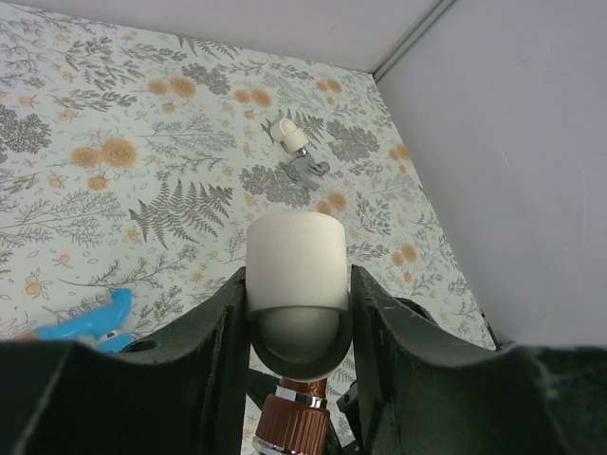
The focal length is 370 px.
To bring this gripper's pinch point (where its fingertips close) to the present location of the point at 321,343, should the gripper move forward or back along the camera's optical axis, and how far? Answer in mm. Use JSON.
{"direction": "back", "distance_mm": 29}

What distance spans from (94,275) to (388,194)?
555 millimetres

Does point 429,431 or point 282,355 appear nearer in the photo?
point 429,431

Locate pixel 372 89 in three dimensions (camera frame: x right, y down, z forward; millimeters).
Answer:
(155, -341, 910)

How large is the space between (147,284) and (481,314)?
2.177 feet

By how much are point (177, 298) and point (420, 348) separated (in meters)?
0.44

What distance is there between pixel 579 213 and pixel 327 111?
1.696 ft

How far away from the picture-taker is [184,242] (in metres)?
0.50

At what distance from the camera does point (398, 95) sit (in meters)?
0.94

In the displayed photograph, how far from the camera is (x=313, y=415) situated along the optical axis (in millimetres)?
190

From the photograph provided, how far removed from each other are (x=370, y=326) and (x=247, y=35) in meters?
0.74

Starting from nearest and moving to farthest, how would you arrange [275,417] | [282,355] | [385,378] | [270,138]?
[385,378]
[282,355]
[275,417]
[270,138]

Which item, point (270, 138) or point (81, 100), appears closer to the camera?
point (81, 100)

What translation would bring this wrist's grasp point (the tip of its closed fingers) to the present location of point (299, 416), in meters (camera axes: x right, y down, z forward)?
(-0.003, 0.076, 0.039)

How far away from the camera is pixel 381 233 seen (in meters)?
0.72

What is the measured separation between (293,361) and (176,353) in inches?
2.32

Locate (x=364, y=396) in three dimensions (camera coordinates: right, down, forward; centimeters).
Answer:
(1.8, 5.3, 11.7)

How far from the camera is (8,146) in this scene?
0.43m

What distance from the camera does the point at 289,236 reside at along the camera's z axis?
12.2cm

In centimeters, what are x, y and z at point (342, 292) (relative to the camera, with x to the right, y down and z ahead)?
(1.1, 2.2, 12.6)

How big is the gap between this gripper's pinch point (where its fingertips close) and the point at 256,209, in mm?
445

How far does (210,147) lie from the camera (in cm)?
58.3

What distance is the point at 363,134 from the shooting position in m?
0.81

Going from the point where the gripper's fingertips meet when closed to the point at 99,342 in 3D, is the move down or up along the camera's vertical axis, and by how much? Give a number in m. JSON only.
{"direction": "down", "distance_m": 0.098}

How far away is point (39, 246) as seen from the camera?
0.41 metres

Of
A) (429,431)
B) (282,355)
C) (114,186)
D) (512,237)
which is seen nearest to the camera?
(429,431)
